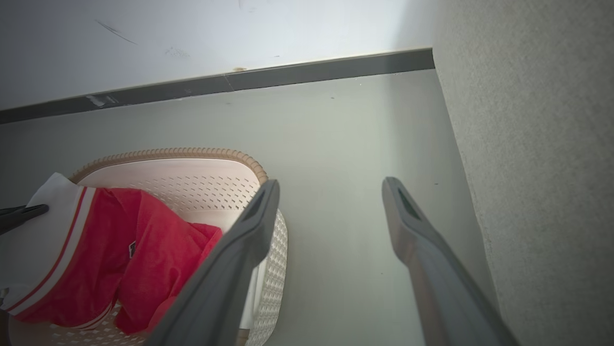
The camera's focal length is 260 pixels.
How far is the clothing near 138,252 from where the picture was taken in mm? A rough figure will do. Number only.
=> 351
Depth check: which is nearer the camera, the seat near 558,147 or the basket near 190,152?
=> seat
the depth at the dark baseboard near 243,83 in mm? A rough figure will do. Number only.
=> 550
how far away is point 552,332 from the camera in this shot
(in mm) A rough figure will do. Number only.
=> 139
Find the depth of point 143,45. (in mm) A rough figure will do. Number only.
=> 489
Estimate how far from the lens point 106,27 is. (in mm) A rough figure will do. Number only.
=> 459
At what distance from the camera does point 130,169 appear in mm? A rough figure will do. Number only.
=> 340
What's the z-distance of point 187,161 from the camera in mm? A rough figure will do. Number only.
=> 310
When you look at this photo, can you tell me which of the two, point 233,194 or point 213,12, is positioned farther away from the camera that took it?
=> point 213,12
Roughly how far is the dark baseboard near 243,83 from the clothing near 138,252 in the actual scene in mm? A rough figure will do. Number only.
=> 364
